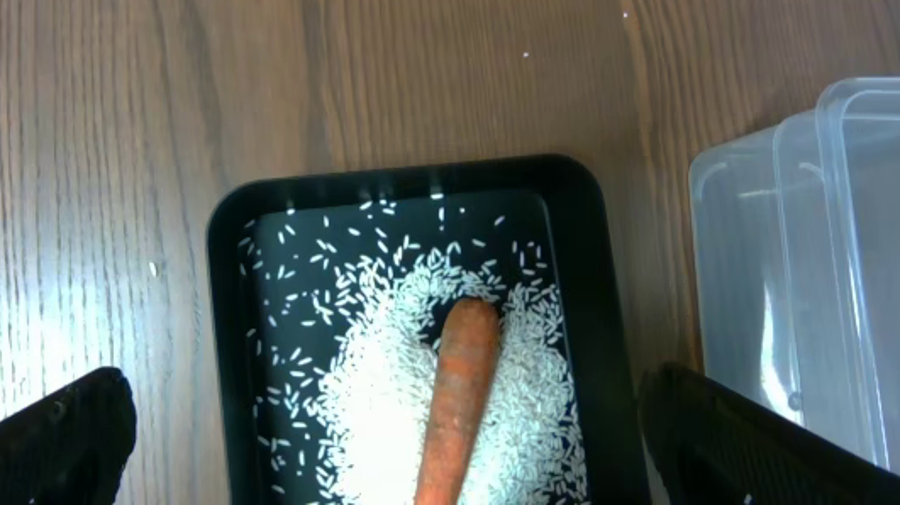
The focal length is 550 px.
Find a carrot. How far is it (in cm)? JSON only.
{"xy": [472, 326], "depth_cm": 26.5}
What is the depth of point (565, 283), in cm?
29.7
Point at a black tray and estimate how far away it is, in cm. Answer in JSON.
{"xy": [539, 190], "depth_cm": 30.0}
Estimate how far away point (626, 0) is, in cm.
33.5
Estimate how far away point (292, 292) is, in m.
0.275
